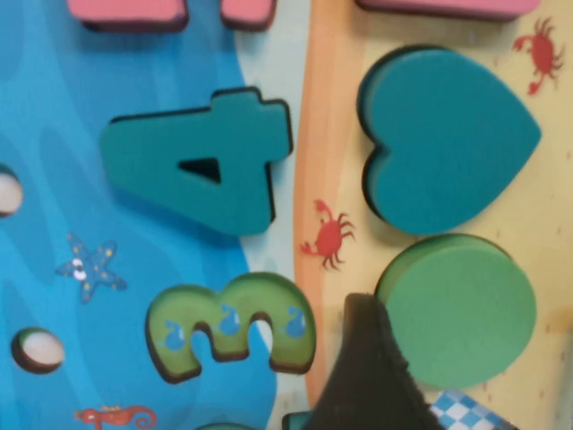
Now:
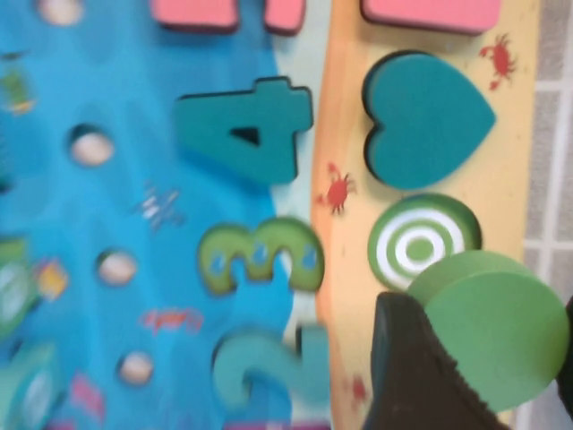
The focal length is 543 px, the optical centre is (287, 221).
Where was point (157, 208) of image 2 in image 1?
[87, 270]
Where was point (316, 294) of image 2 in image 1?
[307, 375]
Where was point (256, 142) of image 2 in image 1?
[216, 178]
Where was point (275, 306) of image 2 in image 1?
[254, 392]
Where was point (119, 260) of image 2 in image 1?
[43, 341]
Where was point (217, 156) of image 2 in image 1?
[163, 198]
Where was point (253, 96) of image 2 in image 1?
[209, 115]
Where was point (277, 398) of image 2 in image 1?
out of view
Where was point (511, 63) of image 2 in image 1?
[556, 57]
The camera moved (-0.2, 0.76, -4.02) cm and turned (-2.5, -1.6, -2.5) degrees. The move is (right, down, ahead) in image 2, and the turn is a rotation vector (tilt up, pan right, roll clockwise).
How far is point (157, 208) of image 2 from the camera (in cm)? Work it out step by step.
Same point in image 1: (87, 270)
Lens distortion: small
Corrected for the turn = (87, 270) rotated by (2.5, 1.6, 2.5) degrees = (103, 238)
Shift in x = 103 - 157 = -54 px
Pixels from centre = 103 - 287 = -184 px
Depth = (focal length · move right - pixels from centre · move ahead) / shift = (543 · (-0.2) - (-184) · (-4.02)) / (-54) = (-108.6 - 739.68) / (-54) = -848.28 / (-54) = 15.7 cm
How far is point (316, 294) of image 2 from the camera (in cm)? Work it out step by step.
Same point in image 1: (307, 375)
Lens distortion: small
Corrected for the turn = (307, 375) rotated by (2.5, 1.6, 2.5) degrees = (316, 351)
Shift in y = 351 - 294 = 57 px
Pixels from centre = 351 - 221 = 130 px
Depth = (focal length · move down - pixels from centre · move ahead) / shift = (543 · 0.76 - 130 · (-4.02)) / 57 = (412.68 - (-522.6)) / 57 = 935.28 / 57 = 16.4 cm
